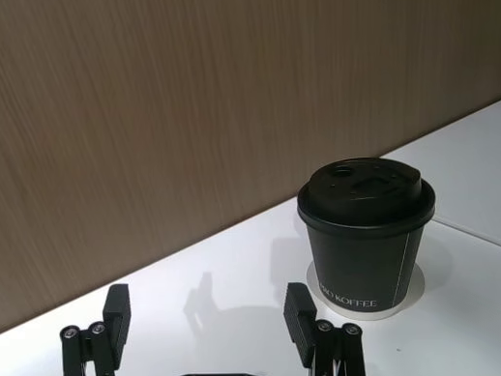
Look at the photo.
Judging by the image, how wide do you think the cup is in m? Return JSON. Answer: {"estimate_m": 0.080}
